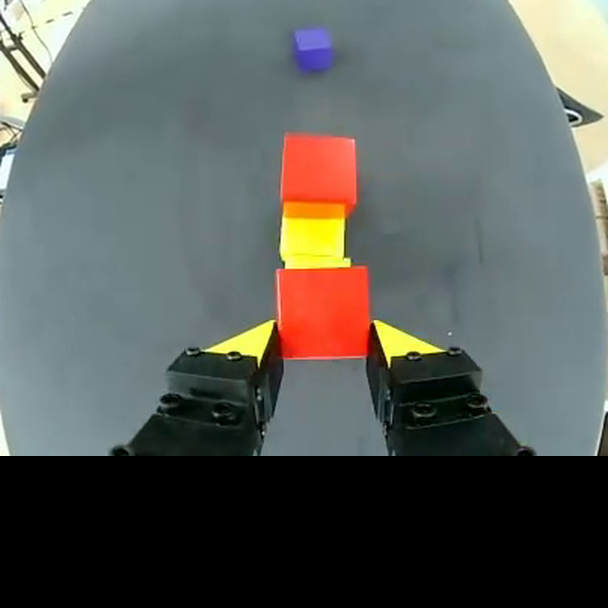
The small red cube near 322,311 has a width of 3.2 cm.
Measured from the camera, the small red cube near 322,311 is 10.5 cm away.
